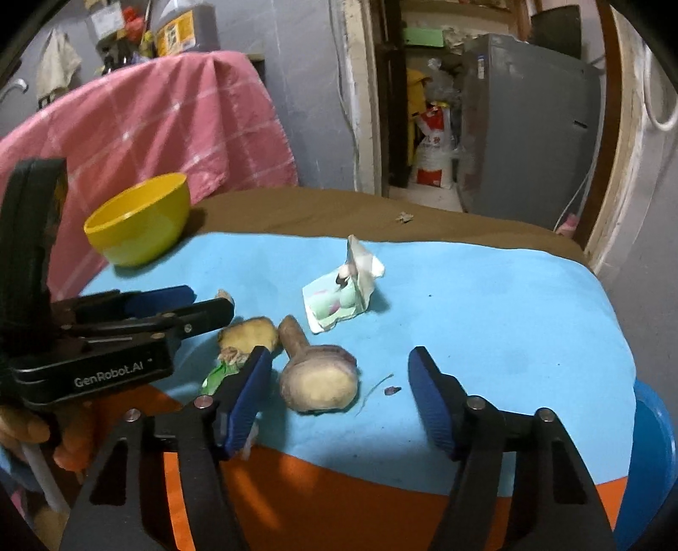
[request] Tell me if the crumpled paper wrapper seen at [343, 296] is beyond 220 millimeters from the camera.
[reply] No
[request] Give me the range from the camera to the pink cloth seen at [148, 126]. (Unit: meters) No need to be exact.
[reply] About 0.26 meters
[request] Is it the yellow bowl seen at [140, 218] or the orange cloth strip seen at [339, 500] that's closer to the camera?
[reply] The orange cloth strip
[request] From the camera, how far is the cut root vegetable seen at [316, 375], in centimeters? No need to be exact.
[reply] About 12 centimeters
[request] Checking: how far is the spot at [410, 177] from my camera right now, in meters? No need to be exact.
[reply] About 1.41 meters
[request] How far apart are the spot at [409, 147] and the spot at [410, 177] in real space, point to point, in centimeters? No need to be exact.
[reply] About 19 centimeters
